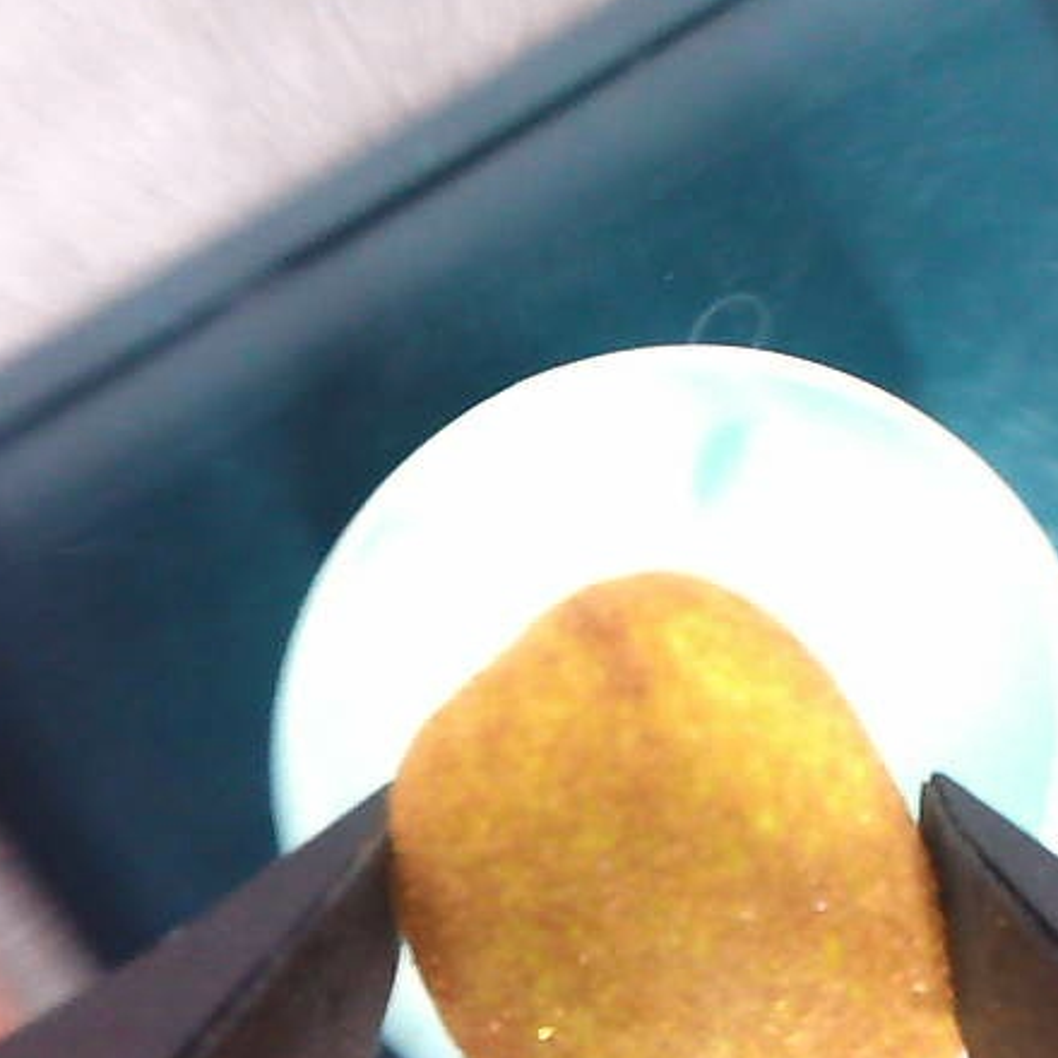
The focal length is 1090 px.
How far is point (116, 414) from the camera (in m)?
0.215
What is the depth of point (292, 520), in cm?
21.8
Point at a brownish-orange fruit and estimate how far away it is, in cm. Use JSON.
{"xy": [667, 900], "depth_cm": 10.2}
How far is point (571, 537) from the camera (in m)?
0.205
